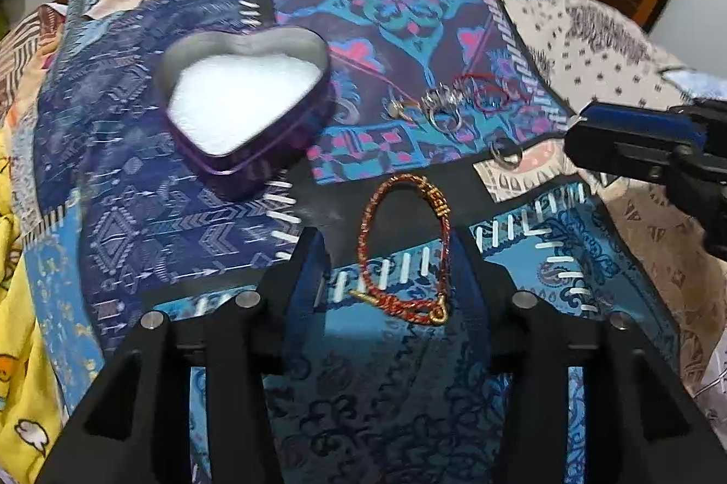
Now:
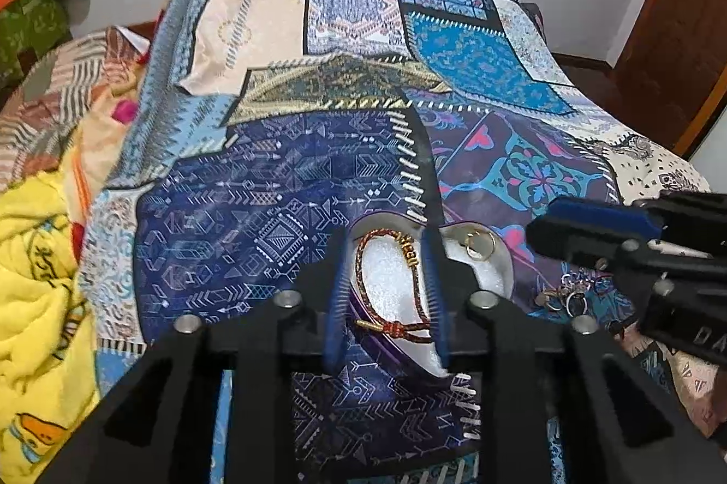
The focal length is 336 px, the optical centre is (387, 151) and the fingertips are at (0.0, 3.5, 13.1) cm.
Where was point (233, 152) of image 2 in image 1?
[107, 34]
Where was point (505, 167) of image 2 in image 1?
out of view
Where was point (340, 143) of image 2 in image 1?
[189, 2]
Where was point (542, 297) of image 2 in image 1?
[397, 108]
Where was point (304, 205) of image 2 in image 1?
[152, 54]
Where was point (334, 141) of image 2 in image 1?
[185, 1]
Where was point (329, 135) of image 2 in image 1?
out of view
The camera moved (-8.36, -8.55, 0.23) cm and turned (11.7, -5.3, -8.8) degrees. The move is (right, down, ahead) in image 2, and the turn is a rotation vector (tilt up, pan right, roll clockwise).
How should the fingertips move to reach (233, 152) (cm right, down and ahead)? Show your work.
In image 1: (107, 34)
Lens distortion: too large to triangulate
Depth by eye ~ 22.4 cm
Right of the camera ~ -11.1 cm
Down from the camera ~ 0.0 cm
Offset = (right, down, depth) - fingertips = (-11.1, 0.0, 22.4) - (0.0, 3.5, 13.1) = (-11.1, -3.5, 9.3) cm
Between the fingers? no
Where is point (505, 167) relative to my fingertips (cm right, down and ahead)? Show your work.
In image 1: out of view, so can't triangulate
Depth by eye ~ 25.7 cm
Right of the camera ~ 9.4 cm
Down from the camera ~ 1.2 cm
Offset = (right, down, depth) - fingertips = (9.4, 1.2, 25.7) - (0.0, 3.5, 13.1) = (9.4, -2.3, 12.6) cm
Between the fingers? no
